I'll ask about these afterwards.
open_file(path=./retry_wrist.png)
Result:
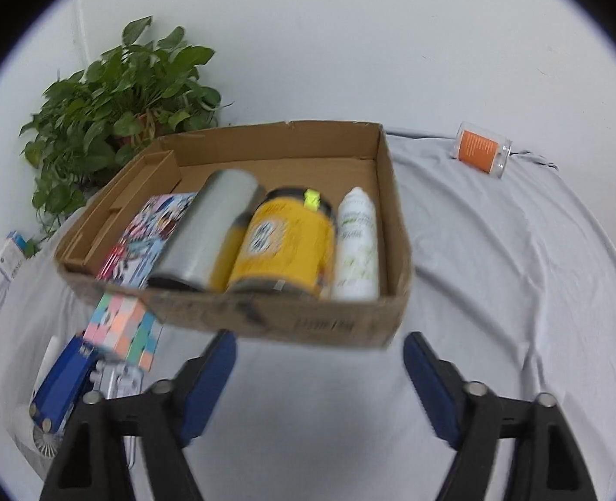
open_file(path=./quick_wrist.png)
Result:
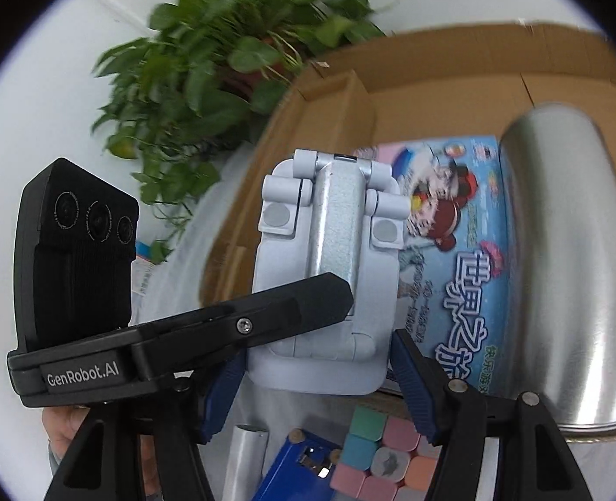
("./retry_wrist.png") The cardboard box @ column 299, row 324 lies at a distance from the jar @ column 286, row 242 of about 6.6 cm.
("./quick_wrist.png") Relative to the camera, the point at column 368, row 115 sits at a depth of 24.8 cm.
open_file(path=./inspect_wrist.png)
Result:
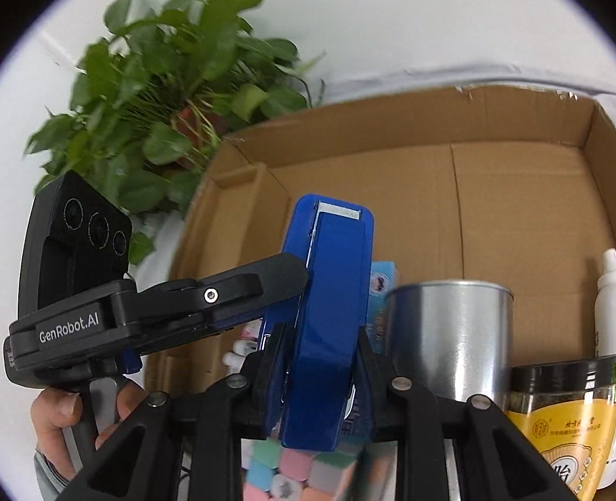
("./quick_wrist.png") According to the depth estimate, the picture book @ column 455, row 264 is 13.8 cm from the camera.
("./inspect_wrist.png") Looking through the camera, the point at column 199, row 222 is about 28.5 cm away.
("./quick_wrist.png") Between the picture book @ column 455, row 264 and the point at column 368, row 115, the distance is 18.6 cm.
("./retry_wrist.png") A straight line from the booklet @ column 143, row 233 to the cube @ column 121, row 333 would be 15.4 cm long.
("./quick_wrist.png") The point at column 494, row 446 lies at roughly 8.0 cm from the camera.
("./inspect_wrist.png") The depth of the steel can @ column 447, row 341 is 11.3 cm.
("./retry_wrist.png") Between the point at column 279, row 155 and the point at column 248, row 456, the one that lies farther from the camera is the point at column 279, row 155.
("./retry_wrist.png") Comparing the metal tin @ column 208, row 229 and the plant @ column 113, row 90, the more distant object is the plant.
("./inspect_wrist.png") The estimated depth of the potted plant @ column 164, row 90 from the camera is 27.0 cm.
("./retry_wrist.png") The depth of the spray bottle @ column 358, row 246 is 24.8 cm.
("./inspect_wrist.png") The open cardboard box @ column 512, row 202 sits 19.5 cm from the camera.
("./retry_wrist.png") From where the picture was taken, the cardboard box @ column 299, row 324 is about 20.6 cm away.
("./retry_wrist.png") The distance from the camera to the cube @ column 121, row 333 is 19.5 cm.
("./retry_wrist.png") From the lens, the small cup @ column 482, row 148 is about 39.1 cm away.
